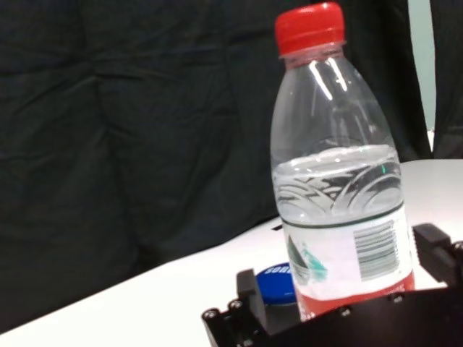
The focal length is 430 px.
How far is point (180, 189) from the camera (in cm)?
57.3
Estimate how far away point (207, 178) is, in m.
0.588
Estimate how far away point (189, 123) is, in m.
0.565
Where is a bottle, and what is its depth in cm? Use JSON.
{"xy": [336, 202], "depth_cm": 20.2}
